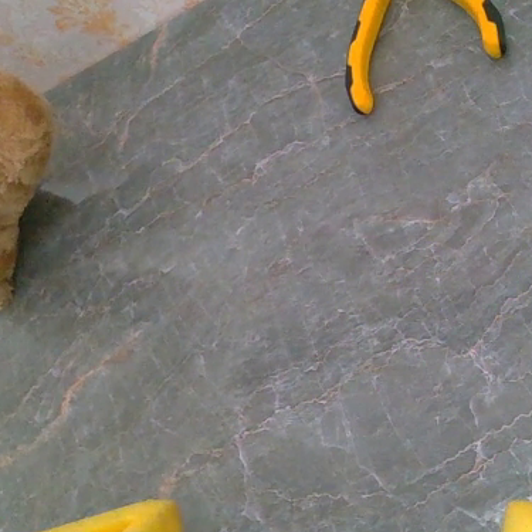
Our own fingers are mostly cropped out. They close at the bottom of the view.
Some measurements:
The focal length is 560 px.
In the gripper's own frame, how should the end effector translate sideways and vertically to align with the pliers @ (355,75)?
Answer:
Go 0.8 centimetres right and 5.9 centimetres up.
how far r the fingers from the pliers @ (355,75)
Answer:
Distance is 27.6 centimetres.
